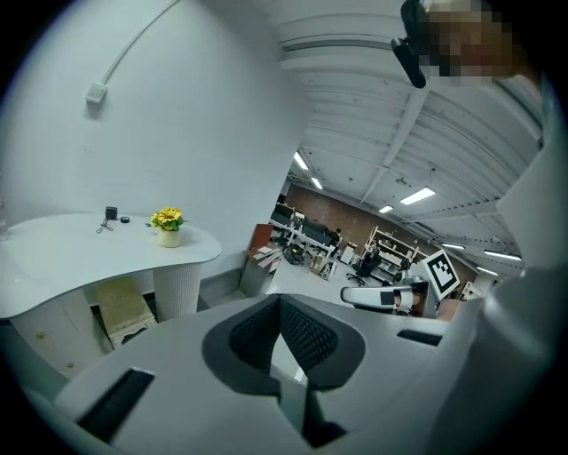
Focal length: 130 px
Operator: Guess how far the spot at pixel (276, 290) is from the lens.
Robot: 216.9 centimetres
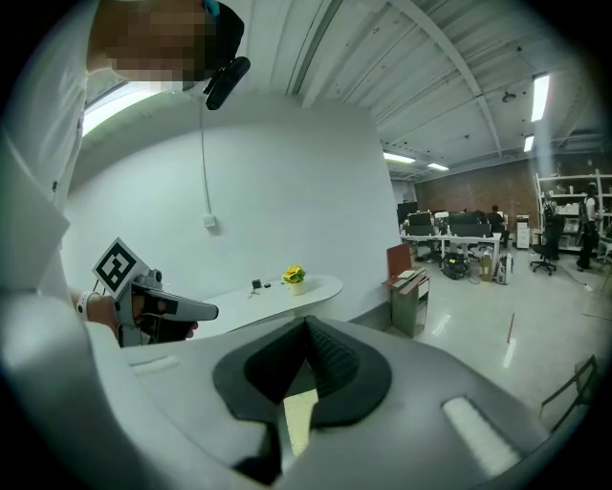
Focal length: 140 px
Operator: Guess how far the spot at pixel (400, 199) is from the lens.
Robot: 462.6 centimetres
